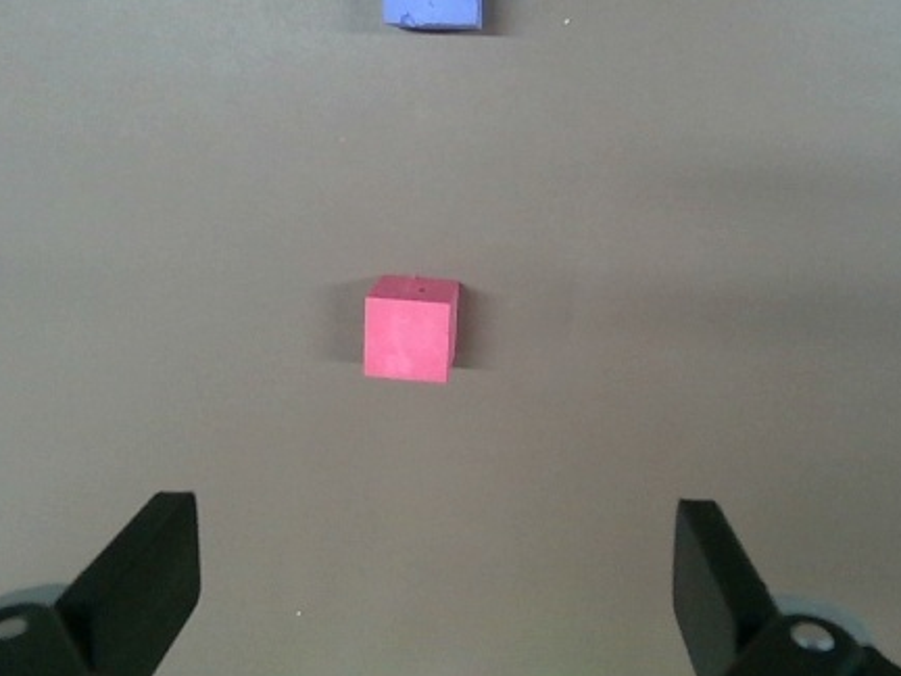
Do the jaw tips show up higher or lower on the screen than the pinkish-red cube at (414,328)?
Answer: The jaw tips are lower in the photo.
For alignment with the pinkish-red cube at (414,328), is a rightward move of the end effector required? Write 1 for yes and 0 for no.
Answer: 0
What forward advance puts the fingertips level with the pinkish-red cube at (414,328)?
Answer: I'd say 40.1 centimetres.
